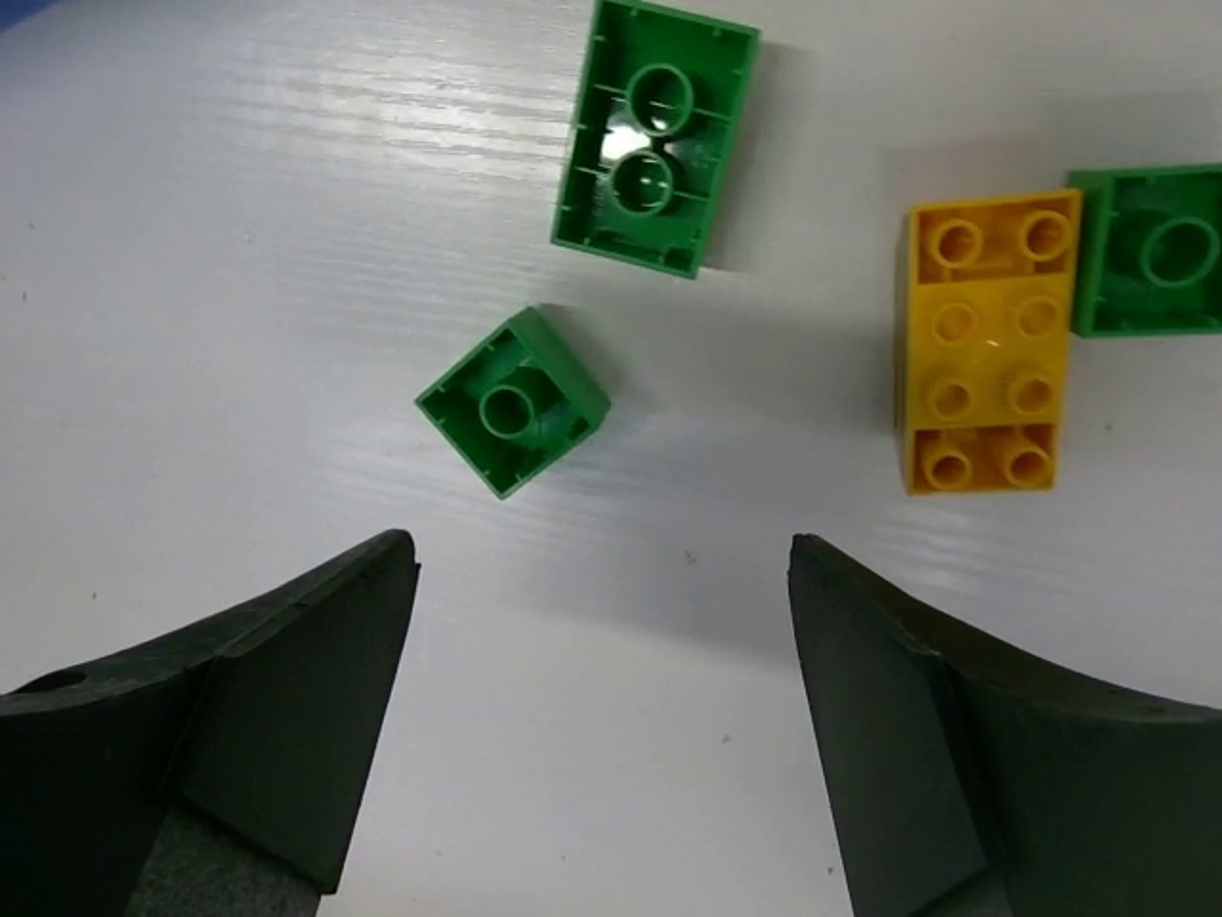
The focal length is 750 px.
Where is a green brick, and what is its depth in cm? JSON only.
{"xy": [520, 400], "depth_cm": 18.1}
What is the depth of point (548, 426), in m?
0.18
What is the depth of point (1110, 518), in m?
0.18
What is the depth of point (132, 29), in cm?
17.5
